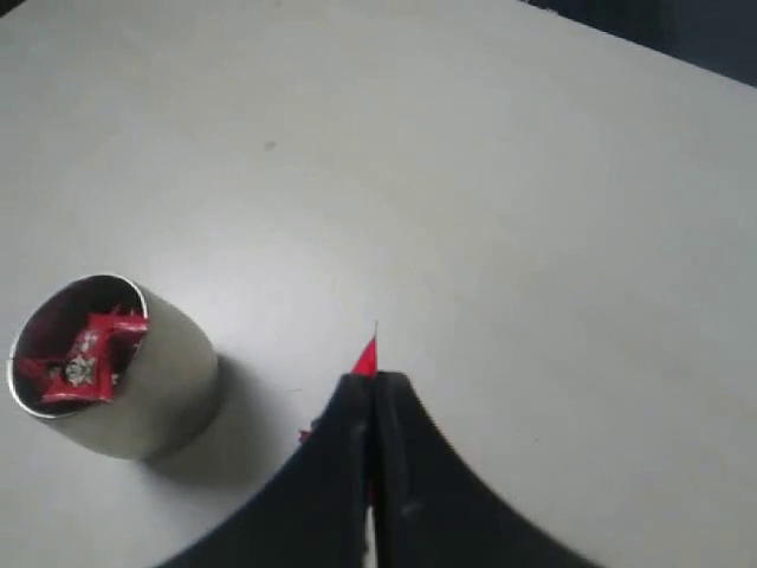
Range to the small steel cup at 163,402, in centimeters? 26.3
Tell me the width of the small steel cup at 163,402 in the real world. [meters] 0.095
